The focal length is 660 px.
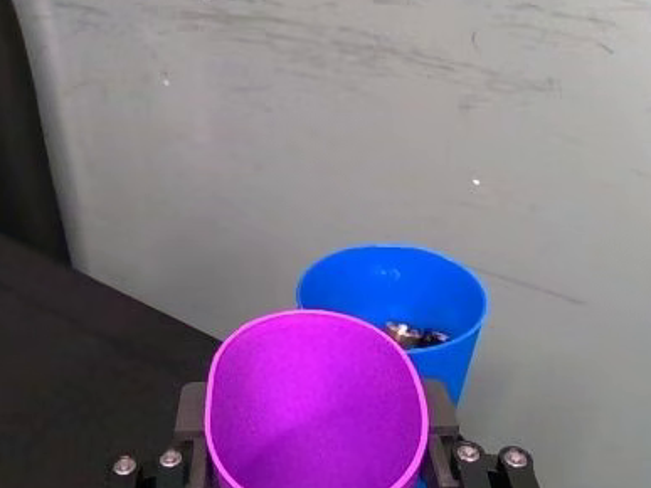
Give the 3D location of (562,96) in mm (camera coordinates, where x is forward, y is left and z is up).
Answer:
(528, -185, 116)

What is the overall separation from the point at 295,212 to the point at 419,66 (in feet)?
0.788

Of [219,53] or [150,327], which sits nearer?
[150,327]

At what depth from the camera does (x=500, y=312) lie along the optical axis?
0.652m

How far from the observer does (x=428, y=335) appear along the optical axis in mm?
248

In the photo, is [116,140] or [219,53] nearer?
[219,53]

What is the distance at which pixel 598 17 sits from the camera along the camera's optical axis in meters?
0.487

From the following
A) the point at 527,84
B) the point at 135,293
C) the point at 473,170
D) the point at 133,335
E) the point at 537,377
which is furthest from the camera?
the point at 135,293

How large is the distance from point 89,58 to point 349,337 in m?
0.817

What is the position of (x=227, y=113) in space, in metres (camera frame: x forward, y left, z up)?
(0.750, 0.113, 0.150)

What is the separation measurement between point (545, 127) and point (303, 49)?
0.246 metres

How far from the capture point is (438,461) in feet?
0.480

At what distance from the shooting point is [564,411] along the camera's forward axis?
0.663 metres

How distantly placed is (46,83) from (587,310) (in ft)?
2.521

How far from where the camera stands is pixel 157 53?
2.548ft

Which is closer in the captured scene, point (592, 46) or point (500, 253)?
point (592, 46)

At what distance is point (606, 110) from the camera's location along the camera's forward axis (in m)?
0.513

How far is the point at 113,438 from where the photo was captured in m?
0.401

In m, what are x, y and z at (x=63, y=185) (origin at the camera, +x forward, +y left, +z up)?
(1.011, 0.414, 0.091)

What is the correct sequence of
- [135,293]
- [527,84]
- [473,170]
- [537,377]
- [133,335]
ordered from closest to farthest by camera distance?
[133,335] → [527,84] → [473,170] → [537,377] → [135,293]

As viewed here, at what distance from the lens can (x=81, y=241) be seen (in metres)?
1.080

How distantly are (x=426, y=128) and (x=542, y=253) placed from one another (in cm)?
14.9

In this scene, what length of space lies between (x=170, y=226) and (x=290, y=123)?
29.3 cm
